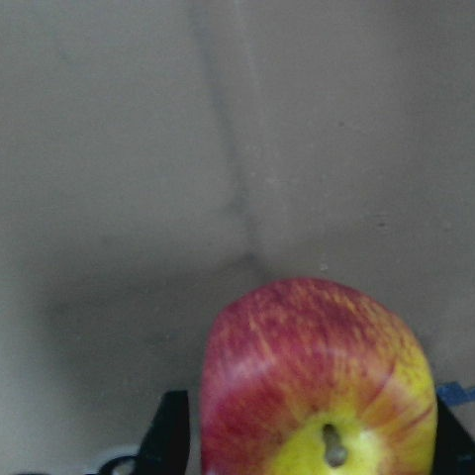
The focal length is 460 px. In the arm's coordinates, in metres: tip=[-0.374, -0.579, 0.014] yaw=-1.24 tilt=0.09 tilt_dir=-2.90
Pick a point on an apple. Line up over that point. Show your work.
Apple: at (320, 380)
Going straight down, the gripper lands at: (300, 382)
Offset right in the picture ≈ 0.000 m
Offset up in the picture ≈ 0.035 m
Picture right, in the arm's axes = (cos(yaw), sin(yaw)) = (cos(-1.24), sin(-1.24)) = (0.325, -0.946)
Picture up, in the arm's axes = (-sin(yaw), cos(yaw)) = (0.946, 0.325)
Move = offset right * picture right + offset up * picture up = 0.000 * (0.325, -0.946) + 0.035 * (0.946, 0.325) = (0.033, 0.011) m
Target = tip + move = (-0.374, -0.579) + (0.033, 0.011) = (-0.341, -0.568) m
Distance to move = sqrt(0.033^2 + 0.011^2) = 0.035 m
Lined up before moving (within 0.02 m)? 0.035 >= 0.02, so no
